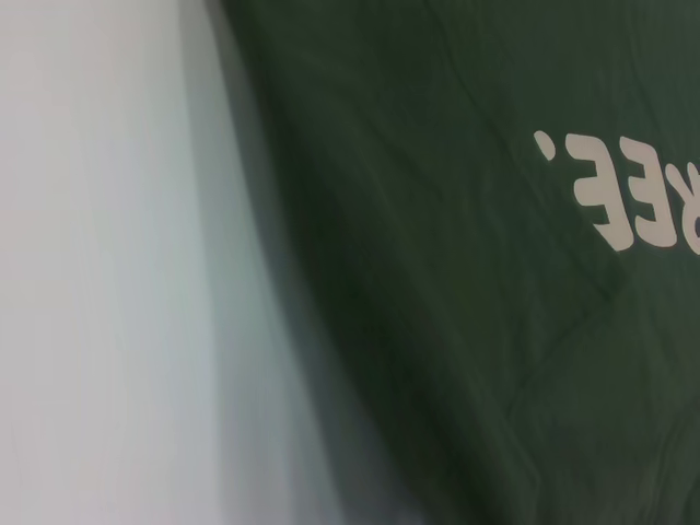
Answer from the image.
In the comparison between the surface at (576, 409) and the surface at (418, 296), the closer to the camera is the surface at (418, 296).
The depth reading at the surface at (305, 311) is 19.3cm.
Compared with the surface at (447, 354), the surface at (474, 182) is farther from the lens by 3.8cm.
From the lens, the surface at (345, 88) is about 21.3cm away.
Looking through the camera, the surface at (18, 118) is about 16.1cm away.
